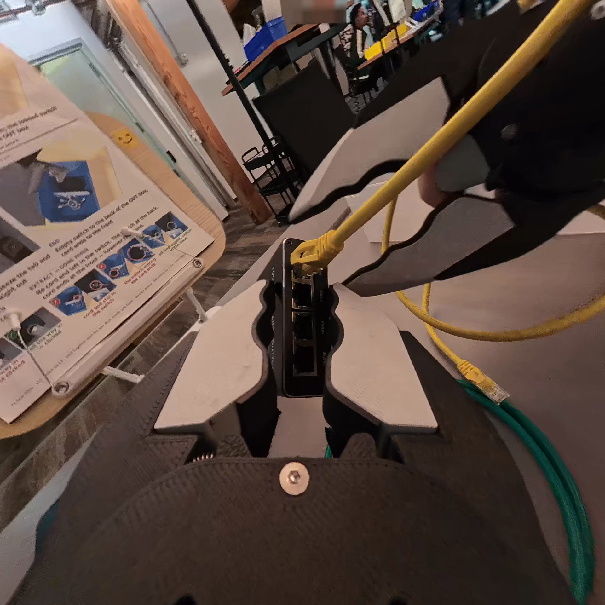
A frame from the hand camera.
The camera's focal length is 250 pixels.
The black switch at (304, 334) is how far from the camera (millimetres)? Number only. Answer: 128
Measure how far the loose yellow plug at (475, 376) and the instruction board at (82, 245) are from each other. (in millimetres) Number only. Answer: 420
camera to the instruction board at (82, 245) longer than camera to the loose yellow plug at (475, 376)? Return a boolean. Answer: true
